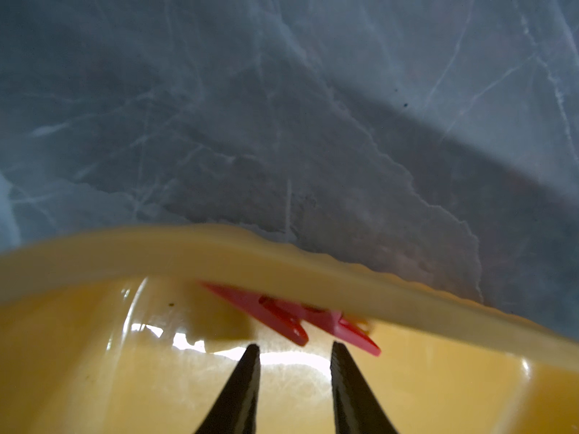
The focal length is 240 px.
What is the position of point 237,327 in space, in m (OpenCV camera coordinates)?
(-0.022, 0.044, 0.104)

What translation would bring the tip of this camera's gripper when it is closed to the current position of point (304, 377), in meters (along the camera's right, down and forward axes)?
(0.003, 0.019, 0.018)

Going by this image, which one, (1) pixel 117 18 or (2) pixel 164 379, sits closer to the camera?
(1) pixel 117 18

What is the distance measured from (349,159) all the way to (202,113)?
0.194ft

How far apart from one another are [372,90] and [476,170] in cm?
6.4

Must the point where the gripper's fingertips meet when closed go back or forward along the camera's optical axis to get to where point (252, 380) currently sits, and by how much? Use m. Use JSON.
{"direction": "back", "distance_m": 0.021}

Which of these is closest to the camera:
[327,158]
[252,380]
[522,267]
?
[252,380]

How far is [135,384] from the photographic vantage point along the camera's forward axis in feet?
0.336

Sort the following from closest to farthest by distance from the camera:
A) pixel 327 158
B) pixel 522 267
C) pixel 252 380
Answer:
pixel 252 380 → pixel 327 158 → pixel 522 267

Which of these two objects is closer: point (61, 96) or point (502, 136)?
point (61, 96)

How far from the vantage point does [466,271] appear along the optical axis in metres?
0.123

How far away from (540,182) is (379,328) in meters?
0.111

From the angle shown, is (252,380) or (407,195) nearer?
(252,380)

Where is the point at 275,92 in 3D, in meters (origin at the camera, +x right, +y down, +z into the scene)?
(-0.005, -0.044, 0.093)

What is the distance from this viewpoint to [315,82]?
0.311ft

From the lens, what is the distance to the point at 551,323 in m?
0.140

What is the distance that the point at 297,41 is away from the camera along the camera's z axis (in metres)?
0.091

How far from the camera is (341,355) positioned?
89 millimetres

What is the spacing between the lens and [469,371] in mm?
130

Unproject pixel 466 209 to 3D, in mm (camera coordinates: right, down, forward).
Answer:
(88, -4, 116)

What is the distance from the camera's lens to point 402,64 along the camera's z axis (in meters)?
0.099

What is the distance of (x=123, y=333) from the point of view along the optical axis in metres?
0.099

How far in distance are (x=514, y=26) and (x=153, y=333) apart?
0.198 m

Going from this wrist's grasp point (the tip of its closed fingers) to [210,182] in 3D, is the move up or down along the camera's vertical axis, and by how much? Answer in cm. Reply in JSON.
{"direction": "up", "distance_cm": 6.3}

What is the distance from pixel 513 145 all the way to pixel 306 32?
0.365 feet

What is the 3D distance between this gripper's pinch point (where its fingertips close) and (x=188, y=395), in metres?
0.053

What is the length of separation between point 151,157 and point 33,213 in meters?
0.043
